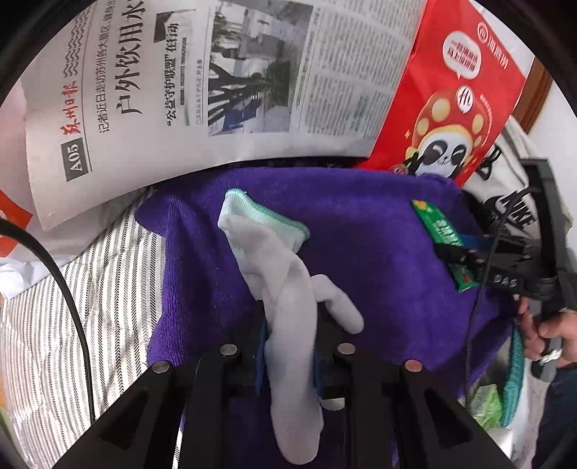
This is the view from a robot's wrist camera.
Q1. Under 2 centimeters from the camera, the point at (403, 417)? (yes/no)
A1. No

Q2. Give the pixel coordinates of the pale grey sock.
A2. (288, 324)

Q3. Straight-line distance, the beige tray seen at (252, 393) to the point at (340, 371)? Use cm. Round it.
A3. Can't see any beige tray

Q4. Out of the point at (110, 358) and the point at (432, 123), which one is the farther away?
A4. The point at (432, 123)

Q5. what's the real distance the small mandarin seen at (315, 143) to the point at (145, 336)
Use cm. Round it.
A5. No small mandarin in this image

